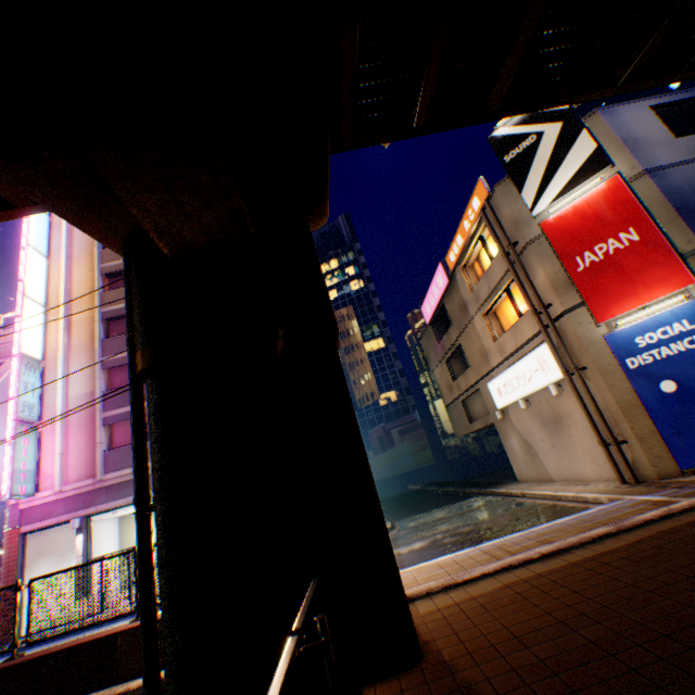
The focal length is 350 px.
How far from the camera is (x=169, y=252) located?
218 inches

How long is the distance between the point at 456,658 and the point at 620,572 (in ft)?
9.09

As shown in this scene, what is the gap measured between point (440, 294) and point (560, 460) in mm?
11565

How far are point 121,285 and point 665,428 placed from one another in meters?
27.5

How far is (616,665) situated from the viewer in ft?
10.4

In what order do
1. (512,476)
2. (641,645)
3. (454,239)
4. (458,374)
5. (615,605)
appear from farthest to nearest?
(458,374), (512,476), (454,239), (615,605), (641,645)

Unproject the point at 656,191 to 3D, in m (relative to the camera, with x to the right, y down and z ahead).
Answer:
(9.58, -4.83, 10.77)

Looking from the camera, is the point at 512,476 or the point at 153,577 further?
the point at 512,476

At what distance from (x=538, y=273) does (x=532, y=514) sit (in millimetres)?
8518

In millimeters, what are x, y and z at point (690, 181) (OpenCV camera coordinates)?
(10714, -5179, 10867)

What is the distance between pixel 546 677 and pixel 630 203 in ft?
43.1

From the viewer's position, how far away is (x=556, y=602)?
4605 mm

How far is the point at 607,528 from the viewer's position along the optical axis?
262 inches

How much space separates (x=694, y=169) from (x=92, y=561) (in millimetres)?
19573

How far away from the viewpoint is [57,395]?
61.0 feet

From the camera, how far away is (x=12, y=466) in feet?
51.4

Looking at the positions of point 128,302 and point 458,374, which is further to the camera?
point 458,374

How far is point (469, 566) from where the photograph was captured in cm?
755

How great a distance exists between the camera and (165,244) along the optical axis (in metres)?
5.37

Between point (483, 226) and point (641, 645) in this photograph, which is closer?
point (641, 645)

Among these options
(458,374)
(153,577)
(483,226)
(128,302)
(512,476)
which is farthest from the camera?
(458,374)

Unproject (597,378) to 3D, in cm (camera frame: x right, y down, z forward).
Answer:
(828, 102, 1149)

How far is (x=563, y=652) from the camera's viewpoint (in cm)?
358
